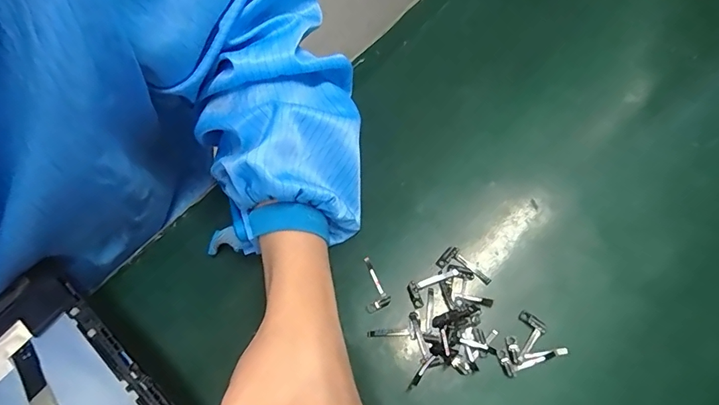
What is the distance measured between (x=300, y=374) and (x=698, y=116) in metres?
0.355

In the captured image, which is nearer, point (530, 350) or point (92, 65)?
point (92, 65)

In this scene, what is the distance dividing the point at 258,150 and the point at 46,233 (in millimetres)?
156

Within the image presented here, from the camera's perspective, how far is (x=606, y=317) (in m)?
0.283

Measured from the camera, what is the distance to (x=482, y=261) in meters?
0.302

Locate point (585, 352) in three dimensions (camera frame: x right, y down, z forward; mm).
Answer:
(146, 97, 274)

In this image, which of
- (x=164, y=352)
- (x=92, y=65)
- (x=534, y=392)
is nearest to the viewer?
(x=92, y=65)

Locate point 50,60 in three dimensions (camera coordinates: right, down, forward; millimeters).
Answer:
(-149, -68, 205)

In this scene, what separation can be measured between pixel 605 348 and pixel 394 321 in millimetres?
137

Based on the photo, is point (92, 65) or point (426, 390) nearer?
point (92, 65)

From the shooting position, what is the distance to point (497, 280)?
0.294m

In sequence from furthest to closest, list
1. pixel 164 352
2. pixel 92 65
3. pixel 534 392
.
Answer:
pixel 164 352
pixel 534 392
pixel 92 65

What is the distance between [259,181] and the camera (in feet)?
0.822

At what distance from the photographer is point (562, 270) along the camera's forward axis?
29.6 cm

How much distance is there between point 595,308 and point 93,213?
34.8 cm

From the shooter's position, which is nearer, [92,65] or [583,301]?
[92,65]

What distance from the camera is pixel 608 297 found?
0.948 feet

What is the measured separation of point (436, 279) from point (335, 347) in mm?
89

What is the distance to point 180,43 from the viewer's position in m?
0.264

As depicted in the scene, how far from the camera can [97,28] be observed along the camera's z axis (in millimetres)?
210

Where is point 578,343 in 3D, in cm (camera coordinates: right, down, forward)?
(14.2, 9.1, 27.6)

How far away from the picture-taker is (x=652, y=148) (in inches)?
13.12
